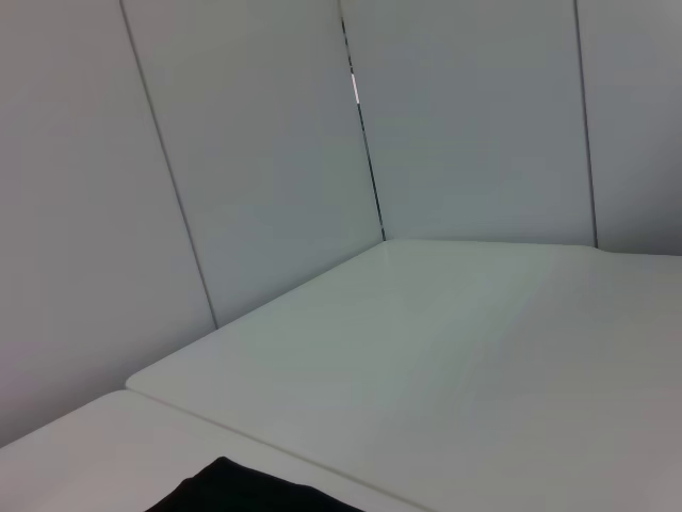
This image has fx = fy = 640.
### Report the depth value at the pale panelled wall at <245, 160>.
Roughly 100.5 cm

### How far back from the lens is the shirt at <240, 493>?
Roughly 56.2 cm

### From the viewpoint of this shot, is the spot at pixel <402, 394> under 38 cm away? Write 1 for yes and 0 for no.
0

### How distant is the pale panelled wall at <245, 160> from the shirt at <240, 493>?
Roughly 57.2 cm

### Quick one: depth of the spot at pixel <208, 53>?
Roughly 93.9 cm

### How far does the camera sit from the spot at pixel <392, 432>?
Roughly 61.1 cm

